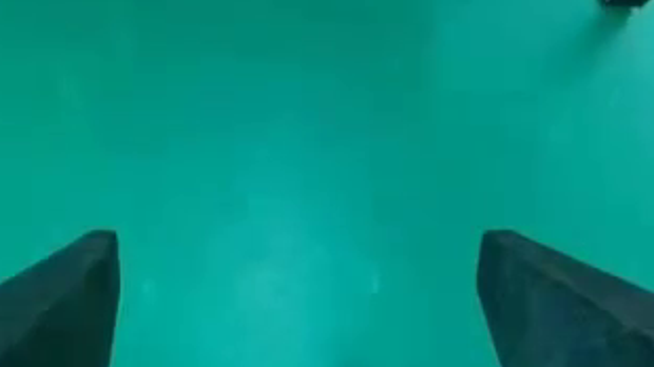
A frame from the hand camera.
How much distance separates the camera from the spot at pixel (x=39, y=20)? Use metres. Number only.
0.171
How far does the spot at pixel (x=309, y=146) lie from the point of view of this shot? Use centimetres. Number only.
17.5
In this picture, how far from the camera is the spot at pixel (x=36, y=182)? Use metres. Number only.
0.156
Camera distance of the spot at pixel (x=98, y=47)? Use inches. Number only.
6.8
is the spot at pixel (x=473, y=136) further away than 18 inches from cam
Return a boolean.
false
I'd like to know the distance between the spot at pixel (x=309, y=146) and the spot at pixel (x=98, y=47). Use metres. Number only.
0.061
